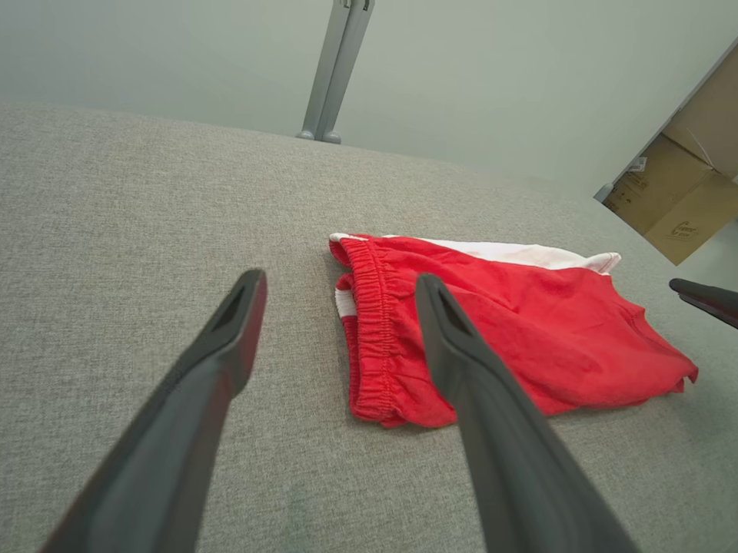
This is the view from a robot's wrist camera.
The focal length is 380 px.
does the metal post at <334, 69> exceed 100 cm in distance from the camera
nope
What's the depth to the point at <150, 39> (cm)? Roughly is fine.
45
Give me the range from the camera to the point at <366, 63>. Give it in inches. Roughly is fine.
25
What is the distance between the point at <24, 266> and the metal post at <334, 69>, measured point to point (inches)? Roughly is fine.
22
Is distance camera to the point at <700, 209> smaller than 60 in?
yep
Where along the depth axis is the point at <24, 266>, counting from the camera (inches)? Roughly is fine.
7
